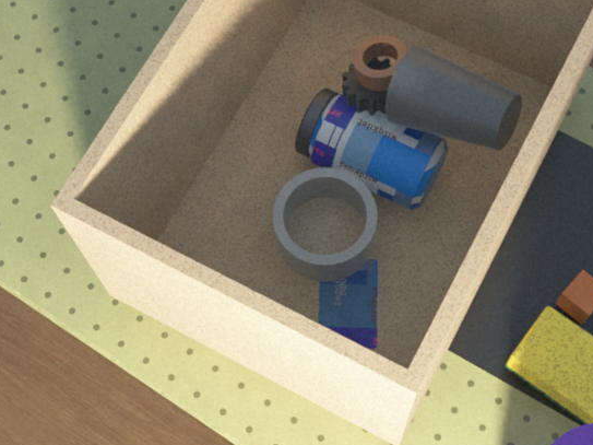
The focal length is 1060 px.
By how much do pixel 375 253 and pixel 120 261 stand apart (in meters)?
0.264

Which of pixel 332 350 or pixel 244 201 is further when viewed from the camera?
pixel 244 201

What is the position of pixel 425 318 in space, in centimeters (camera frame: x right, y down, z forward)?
(11.8, 8.8, 96.7)

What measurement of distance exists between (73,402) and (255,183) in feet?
2.382

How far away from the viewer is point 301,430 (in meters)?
0.937

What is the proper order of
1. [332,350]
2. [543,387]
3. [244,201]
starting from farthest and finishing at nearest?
[244,201]
[543,387]
[332,350]

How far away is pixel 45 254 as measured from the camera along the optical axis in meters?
1.007

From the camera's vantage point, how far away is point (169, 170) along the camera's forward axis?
948mm

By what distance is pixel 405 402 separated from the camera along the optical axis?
765 millimetres

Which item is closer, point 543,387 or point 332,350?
point 332,350

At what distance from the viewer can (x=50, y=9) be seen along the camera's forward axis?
1106mm

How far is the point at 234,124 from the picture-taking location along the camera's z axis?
1.047m

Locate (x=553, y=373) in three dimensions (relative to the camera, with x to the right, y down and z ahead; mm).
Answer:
(222, 130, 911)

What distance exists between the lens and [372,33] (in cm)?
107.9

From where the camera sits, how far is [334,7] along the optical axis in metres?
1.092

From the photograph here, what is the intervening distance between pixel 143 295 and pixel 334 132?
0.226 m

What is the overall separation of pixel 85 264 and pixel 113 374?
65.4 cm
